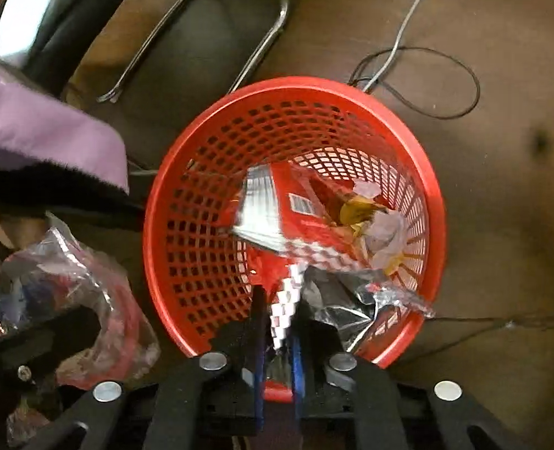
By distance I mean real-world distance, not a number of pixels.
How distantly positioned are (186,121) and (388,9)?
1.833 feet

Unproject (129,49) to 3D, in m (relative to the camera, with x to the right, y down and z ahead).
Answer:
(-0.503, -0.593, 0.958)

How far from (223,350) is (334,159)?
0.762 ft

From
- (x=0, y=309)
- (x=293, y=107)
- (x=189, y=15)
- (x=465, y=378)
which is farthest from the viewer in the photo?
(x=189, y=15)

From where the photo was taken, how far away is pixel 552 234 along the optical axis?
44.7cm

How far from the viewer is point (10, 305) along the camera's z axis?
0.11m

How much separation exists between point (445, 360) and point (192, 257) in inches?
18.92

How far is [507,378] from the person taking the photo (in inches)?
17.80

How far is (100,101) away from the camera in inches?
37.84

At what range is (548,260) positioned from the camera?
0.45 meters

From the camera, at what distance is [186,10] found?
34.31 inches

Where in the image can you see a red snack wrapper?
(302, 216)

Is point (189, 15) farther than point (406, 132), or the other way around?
point (189, 15)

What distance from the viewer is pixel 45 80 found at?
382mm

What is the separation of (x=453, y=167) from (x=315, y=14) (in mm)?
473

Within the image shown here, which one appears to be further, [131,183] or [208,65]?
[208,65]

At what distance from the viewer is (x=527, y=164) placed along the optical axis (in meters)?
0.48

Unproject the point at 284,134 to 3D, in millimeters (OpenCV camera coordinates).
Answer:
(6, -72, 262)
